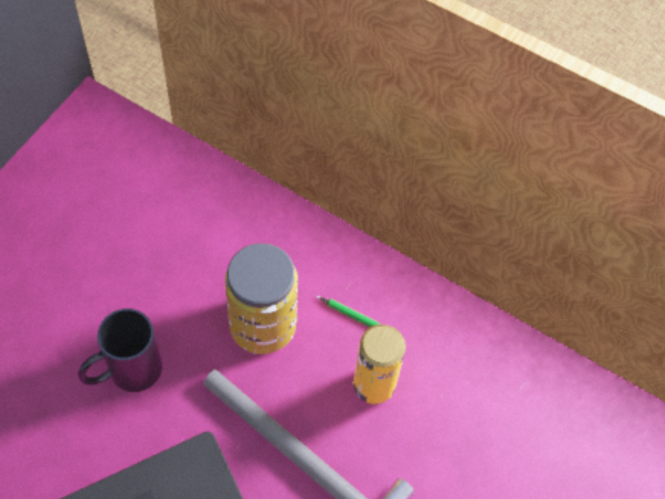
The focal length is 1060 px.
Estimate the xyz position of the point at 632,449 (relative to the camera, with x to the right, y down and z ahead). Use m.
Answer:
(0.368, 0.245, 1.330)

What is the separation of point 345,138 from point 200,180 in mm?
276

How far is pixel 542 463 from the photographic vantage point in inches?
51.83

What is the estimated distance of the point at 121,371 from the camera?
50.14 inches

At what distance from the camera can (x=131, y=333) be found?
1.330 m

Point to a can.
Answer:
(379,363)

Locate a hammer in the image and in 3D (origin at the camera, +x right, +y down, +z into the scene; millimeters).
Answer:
[319,472], at (-16, 264, 1273)

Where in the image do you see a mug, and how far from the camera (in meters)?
[125, 341], 1.345 meters

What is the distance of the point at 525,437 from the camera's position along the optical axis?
133.1cm

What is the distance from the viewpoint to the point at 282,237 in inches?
56.91

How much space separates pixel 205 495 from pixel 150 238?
361mm

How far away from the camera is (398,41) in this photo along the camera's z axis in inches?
54.58

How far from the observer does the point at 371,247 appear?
4.737 ft

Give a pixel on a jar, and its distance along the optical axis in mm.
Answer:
[261, 298], 1234 mm

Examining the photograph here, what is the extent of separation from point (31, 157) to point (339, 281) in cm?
47.3

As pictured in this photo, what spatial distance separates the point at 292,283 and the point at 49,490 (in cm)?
38.4

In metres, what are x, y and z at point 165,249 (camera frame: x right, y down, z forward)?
(-0.225, 0.000, 1.429)

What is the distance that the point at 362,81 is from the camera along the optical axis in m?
1.504
